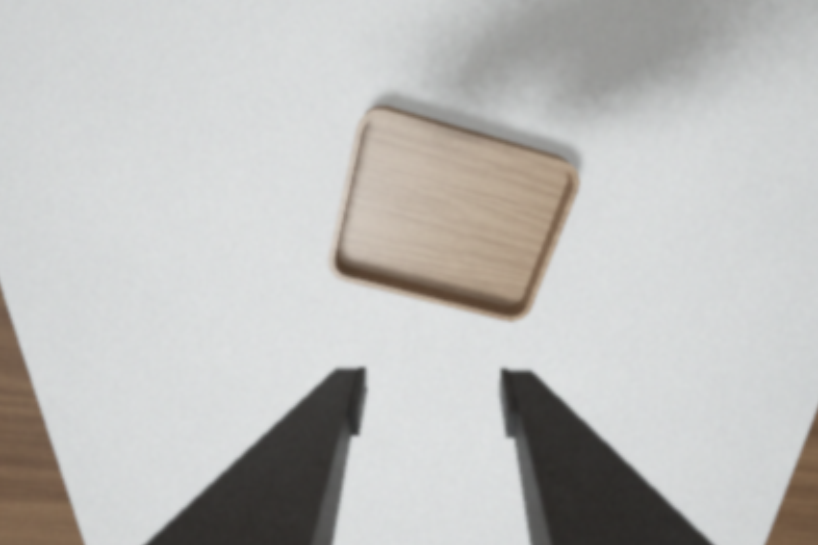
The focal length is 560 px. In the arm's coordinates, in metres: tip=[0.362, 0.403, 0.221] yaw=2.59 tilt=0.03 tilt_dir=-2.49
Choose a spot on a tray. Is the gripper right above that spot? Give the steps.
Tray: at (450, 215)
Going straight down, the gripper lands at: (431, 215)
Offset right in the image: about 0.008 m
Offset up in the image: about 0.000 m
Image right, in the arm's axes = (cos(yaw), sin(yaw)) = (cos(2.59), sin(2.59)) = (-0.852, 0.524)
Image up, in the arm's axes = (-sin(yaw), cos(yaw)) = (-0.524, -0.852)
Move = offset right * image right + offset up * image up = 0.008 * (-0.852, 0.524) + 0.000 * (-0.524, -0.852) = (-0.007, 0.004) m
Goal = tip + move = (0.362, 0.403) + (-0.007, 0.004) = (0.355, 0.407) m
Length of the move = sqrt((-0.007)^2 + 0.004^2) = 0.008 m
Lined up (within 0.02 m)? 0.008 < 0.02, so yes
